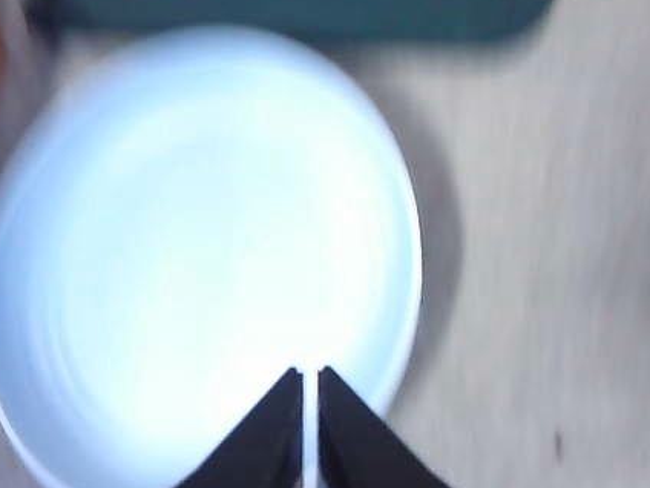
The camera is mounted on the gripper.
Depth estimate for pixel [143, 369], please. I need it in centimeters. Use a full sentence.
The camera sees pixel [143, 369] at a depth of 29.8 centimeters.

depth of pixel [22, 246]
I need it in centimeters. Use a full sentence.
Pixel [22, 246] lies at roughly 31.1 centimeters from the camera.

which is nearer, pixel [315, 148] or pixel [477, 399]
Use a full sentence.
From the camera's viewpoint, the closer of pixel [315, 148] and pixel [477, 399] is pixel [477, 399].

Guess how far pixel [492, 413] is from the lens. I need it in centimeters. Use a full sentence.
The range from the camera to pixel [492, 413] is 24.8 centimeters.

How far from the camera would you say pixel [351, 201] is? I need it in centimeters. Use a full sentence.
The camera is separated from pixel [351, 201] by 28.1 centimeters.

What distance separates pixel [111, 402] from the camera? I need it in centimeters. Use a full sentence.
The image puts pixel [111, 402] at a depth of 30.0 centimeters.

